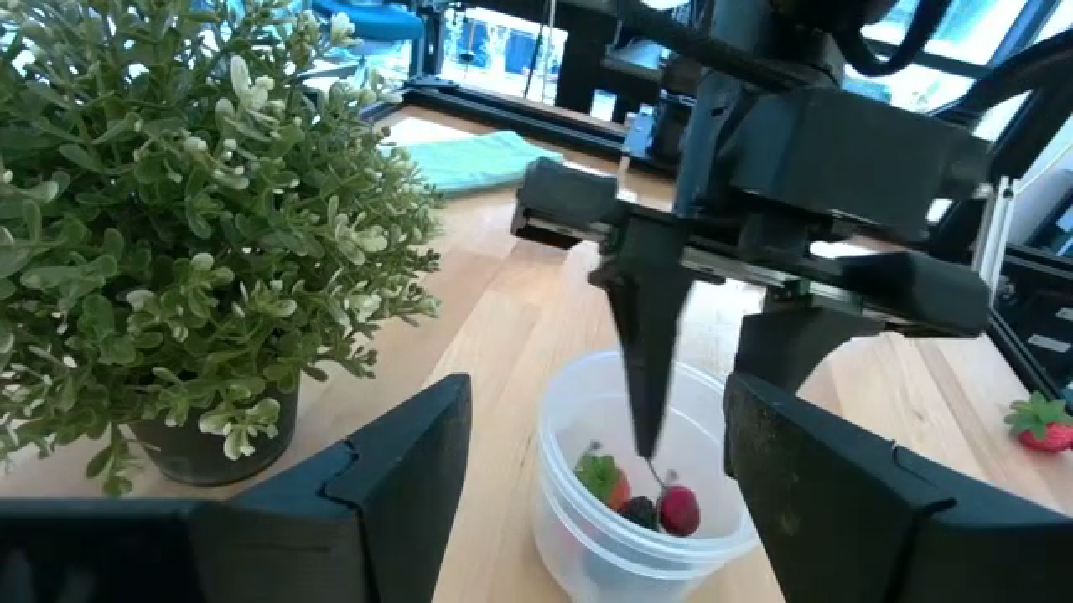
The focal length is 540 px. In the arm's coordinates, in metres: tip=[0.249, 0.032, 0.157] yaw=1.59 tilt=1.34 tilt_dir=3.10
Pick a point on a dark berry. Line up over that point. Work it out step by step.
Dark berry: at (642, 510)
Going straight down, the gripper lands: below the image
Gap right in the image ≈ 0.068 m
Gap up in the image ≈ 0.079 m
Image right, in the arm's axes = (cos(yaw), sin(yaw)) = (cos(1.59), sin(1.59)) = (-0.019, 1.000)
Image up, in the arm's axes = (-sin(yaw), cos(yaw)) = (-1.000, -0.019)
Move = gap right × image right + gap up × image up = 0.068 × (-0.019, 1.000) + 0.079 × (-1.000, -0.019) = (-0.080, 0.066) m
Goal = tip + move = (0.249, 0.032) + (-0.080, 0.066) = (0.169, 0.098) m
Length of the move = √((-0.080)² + 0.066²) = 0.104 m
Lined up before the move (within 0.02 m)? 0.104 ≥ 0.02, so no
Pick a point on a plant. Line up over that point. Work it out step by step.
Plant: at (218, 225)
Going straight down, the gripper lands: below the image
Gap right in the image ≈ -0.107 m
Gap up in the image ≈ 0.068 m
Image right, in the arm's axes = (cos(yaw), sin(yaw)) = (cos(1.59), sin(1.59)) = (-0.019, 1.000)
Image up, in the arm's axes = (-sin(yaw), cos(yaw)) = (-1.000, -0.019)
Move = gap right × image right + gap up × image up = -0.107 × (-0.019, 1.000) + 0.068 × (-1.000, -0.019) = (-0.066, -0.108) m
Goal = tip + move = (0.249, 0.032) + (-0.066, -0.108) = (0.183, -0.076) m
Length of the move = √((-0.066)² + (-0.108)²) = 0.127 m
Lined up before the move (within 0.02 m)? 0.127 ≥ 0.02, so no
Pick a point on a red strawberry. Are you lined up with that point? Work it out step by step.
Red strawberry: at (679, 510)
Going straight down, the gripper lands: below the image
Gap right in the image ≈ 0.087 m
Gap up in the image ≈ 0.080 m
Image right, in the arm's axes = (cos(yaw), sin(yaw)) = (cos(1.59), sin(1.59)) = (-0.019, 1.000)
Image up, in the arm's axes = (-sin(yaw), cos(yaw)) = (-1.000, -0.019)
Move = gap right × image right + gap up × image up = 0.087 × (-0.019, 1.000) + 0.080 × (-1.000, -0.019) = (-0.082, 0.085) m
Goal = tip + move = (0.249, 0.032) + (-0.082, 0.085) = (0.167, 0.117) m
Length of the move = √((-0.082)² + 0.085²) = 0.118 m
Lined up (within 0.02 m)? 0.118 ≥ 0.02, so no
